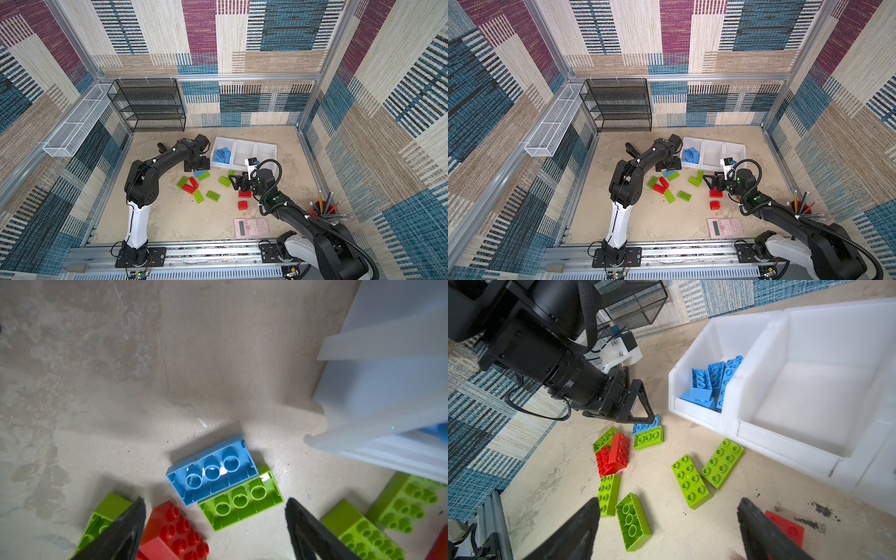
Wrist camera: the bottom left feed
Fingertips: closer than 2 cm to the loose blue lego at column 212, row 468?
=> Nope
